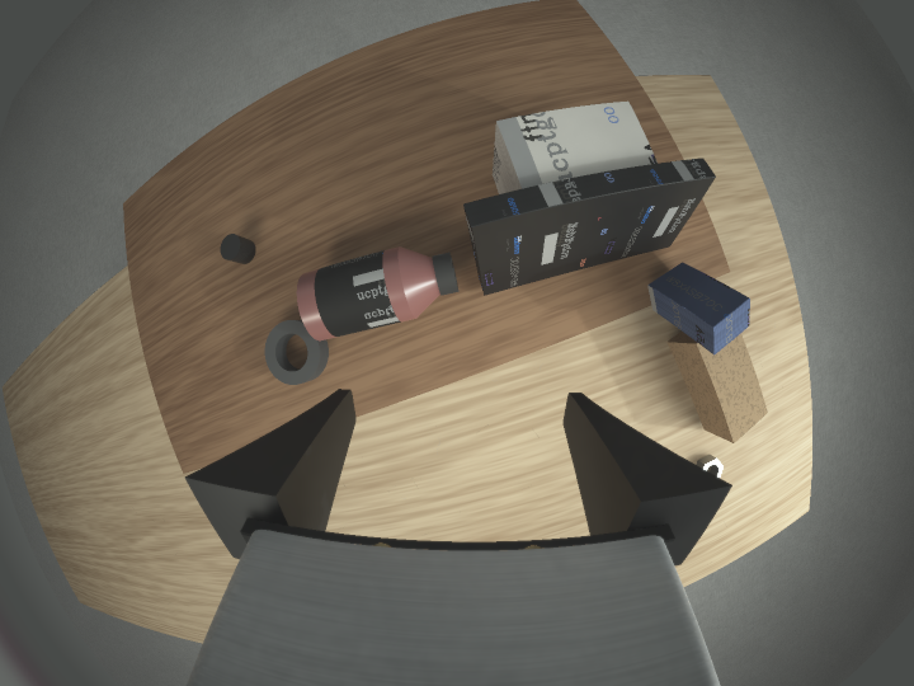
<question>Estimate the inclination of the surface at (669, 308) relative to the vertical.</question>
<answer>0 deg</answer>
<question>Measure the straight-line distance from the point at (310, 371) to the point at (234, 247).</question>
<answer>13.4 centimetres</answer>
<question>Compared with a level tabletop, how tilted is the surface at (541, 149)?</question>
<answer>0 deg</answer>
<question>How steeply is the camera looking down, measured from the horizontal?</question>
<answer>86 deg</answer>
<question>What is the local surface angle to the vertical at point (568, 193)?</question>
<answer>72 deg</answer>
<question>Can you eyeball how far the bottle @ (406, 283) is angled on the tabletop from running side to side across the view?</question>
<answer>12 deg</answer>
